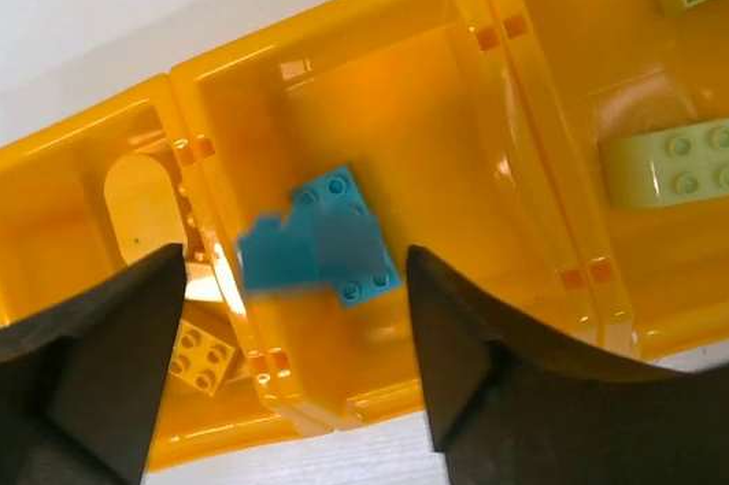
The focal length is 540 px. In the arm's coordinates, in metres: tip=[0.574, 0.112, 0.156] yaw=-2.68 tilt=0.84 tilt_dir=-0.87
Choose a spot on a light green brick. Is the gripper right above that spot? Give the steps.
Light green brick: at (684, 165)
Where the gripper would land: (355, 221)
Gap right in the picture ≈ 0.135 m
Gap up in the picture ≈ 0.025 m
Picture right, in the arm's axes = (cos(yaw), sin(yaw)) = (cos(-2.68), sin(-2.68)) = (-0.895, -0.445)
Picture up, in the arm's axes = (-sin(yaw), cos(yaw)) = (0.445, -0.895)
Move = gap right × picture right + gap up × picture up = 0.135 × (-0.895, -0.445) + 0.025 × (0.445, -0.895) = (-0.110, -0.082) m
New position = tip + move = (0.574, 0.112) + (-0.110, -0.082) = (0.464, 0.030) m
Length of the move = √((-0.110)² + (-0.082)²) = 0.137 m
Lined up (within 0.02 m)? 0.137 ≥ 0.02, so no
